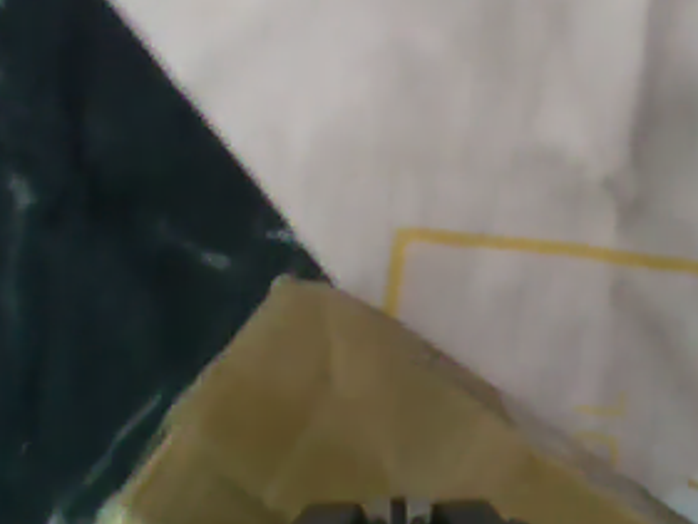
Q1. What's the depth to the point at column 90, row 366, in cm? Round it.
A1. 46

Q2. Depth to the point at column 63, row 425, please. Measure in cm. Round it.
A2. 46

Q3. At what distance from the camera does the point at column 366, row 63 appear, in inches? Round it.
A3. 17

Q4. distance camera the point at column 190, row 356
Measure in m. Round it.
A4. 0.45

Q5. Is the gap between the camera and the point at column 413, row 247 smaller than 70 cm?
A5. yep

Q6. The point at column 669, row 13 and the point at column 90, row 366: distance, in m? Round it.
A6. 0.27

